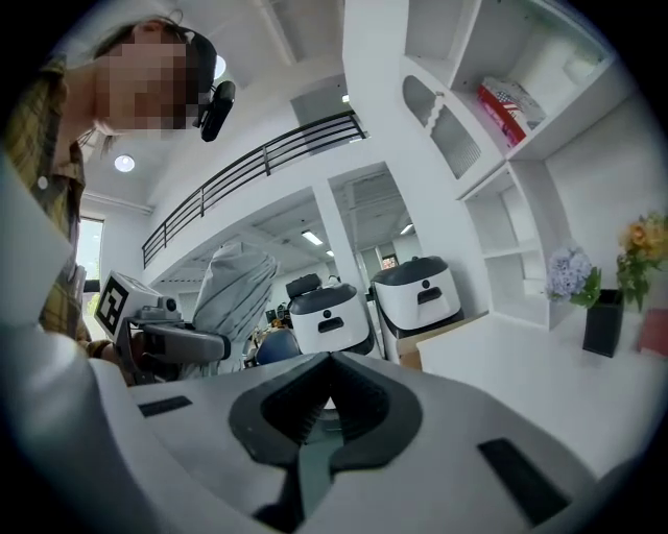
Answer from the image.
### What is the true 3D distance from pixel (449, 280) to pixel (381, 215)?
The distance from pixel (449, 280) to pixel (381, 215) is 3.18m.

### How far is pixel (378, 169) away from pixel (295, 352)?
Pixel (295, 352) lies at a distance from pixel (378, 169) of about 2.32m.

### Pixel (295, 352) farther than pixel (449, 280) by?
The depth gap between pixel (449, 280) and the farther pixel (295, 352) is 0.29m.

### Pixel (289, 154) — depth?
In this image, the depth of pixel (289, 154) is roughly 2.15m.

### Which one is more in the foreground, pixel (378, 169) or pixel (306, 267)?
Between pixel (378, 169) and pixel (306, 267), the lens is nearest to pixel (378, 169).

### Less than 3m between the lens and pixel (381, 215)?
no

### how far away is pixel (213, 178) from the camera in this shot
The range from the camera to pixel (213, 178) is 2.51m.

